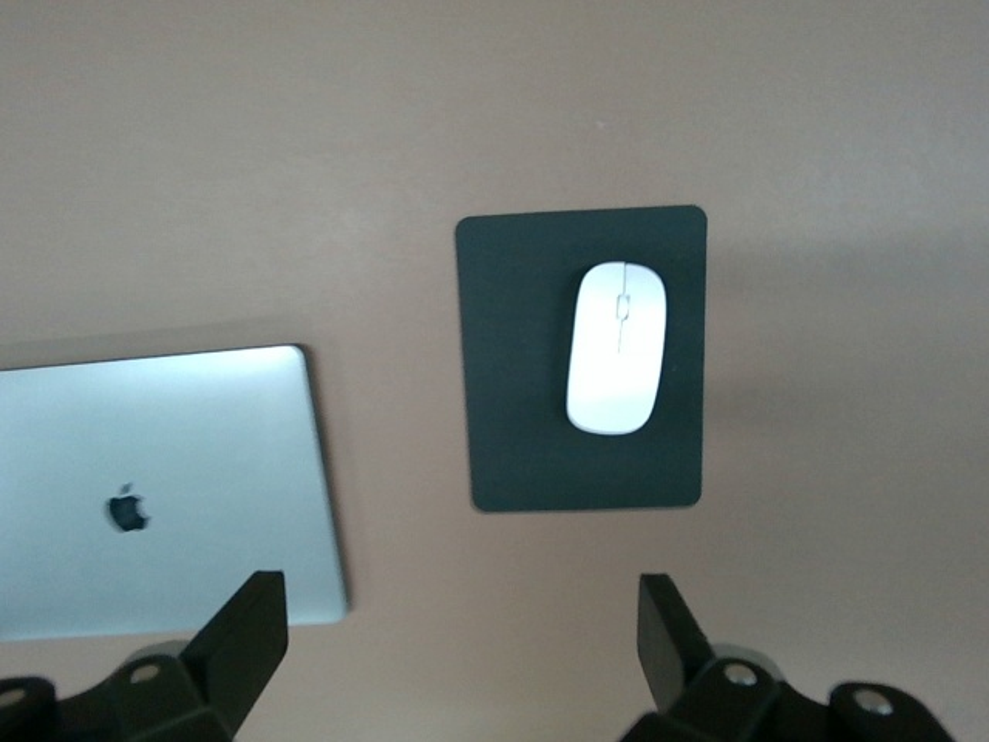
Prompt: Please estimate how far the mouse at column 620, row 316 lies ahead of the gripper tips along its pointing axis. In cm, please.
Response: about 22.1 cm

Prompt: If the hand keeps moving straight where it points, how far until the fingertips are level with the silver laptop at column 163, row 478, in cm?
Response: about 26.4 cm

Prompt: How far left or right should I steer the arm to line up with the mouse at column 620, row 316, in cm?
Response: right by 8.6 cm

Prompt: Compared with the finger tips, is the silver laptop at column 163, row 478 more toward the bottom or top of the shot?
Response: top

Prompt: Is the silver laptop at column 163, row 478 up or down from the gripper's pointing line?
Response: down

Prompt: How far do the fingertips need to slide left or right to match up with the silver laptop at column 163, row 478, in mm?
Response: left by 234 mm

